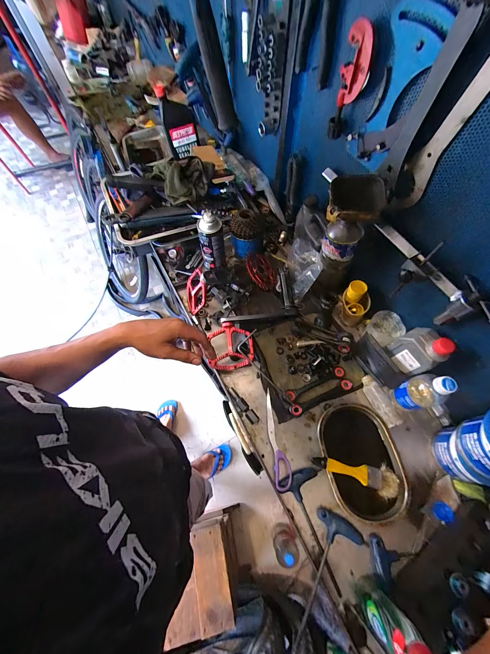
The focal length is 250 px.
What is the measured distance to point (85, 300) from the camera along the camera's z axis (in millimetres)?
1821

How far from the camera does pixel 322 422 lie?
1.844 ft

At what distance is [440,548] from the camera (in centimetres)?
44.6

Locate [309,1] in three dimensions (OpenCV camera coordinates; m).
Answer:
(0.112, -0.566, 0.441)

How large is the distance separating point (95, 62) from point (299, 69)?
4.479 ft

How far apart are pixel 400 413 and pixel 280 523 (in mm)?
902

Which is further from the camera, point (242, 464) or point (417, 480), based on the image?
point (242, 464)

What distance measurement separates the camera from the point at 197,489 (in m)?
0.62

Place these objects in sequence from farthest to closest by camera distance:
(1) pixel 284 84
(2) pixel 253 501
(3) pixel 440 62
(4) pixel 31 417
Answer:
(2) pixel 253 501 → (1) pixel 284 84 → (3) pixel 440 62 → (4) pixel 31 417

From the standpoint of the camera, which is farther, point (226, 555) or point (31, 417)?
point (226, 555)

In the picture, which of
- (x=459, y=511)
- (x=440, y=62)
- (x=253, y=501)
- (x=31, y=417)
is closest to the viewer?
(x=31, y=417)

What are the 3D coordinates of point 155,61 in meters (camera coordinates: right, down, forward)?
(-0.426, -1.265, 1.208)

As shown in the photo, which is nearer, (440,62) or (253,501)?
(440,62)

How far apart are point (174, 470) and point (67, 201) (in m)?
2.49

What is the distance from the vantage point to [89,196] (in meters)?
1.78

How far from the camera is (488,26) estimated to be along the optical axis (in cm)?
26.9

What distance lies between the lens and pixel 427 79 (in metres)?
0.34

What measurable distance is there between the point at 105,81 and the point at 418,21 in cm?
150.0

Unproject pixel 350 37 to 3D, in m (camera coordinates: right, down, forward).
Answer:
(0.161, -0.444, 0.389)

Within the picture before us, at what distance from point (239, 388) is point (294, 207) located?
530 millimetres

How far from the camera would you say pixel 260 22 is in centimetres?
51.6

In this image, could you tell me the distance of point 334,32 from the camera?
0.43 m

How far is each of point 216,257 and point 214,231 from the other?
7.9 cm
